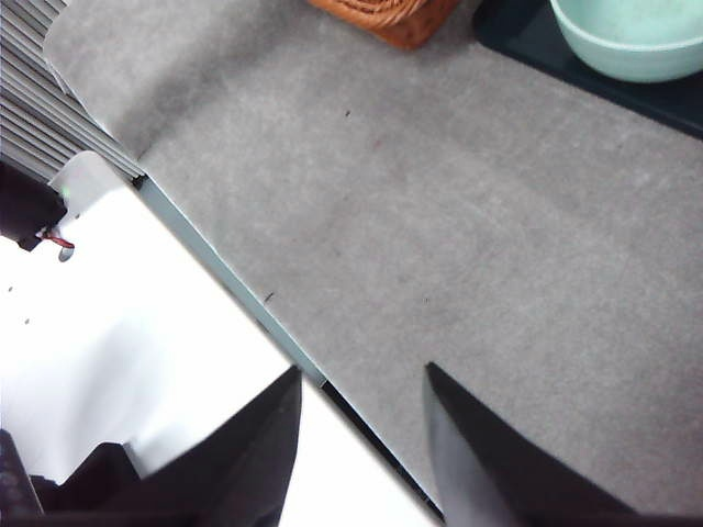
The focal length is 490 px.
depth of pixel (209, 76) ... 18.8 in
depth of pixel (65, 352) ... 16.1 in
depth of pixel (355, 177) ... 14.4 in
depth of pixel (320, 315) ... 13.2 in
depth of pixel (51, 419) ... 15.2 in
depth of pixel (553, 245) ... 11.5 in
